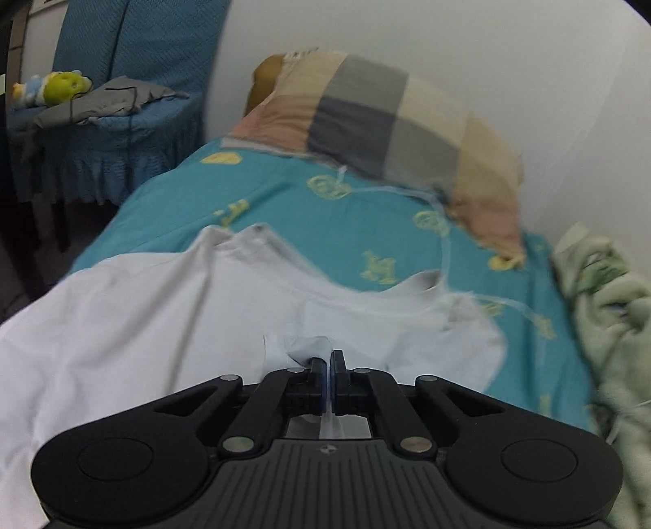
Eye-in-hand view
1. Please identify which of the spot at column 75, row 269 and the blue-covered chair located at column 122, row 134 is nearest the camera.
spot at column 75, row 269
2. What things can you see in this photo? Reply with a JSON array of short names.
["white shirt", "teal bedsheet", "checked pillow", "white cable", "blue-covered chair", "soft toy", "grey cloth", "pale green blanket", "black gripper"]
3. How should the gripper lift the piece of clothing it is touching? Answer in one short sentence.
Pinch a fold of the fabric firmly and lift it slowly so it doesn't slip or snag.
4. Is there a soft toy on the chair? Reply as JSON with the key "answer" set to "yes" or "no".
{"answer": "yes"}
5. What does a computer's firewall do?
Filters network traffic
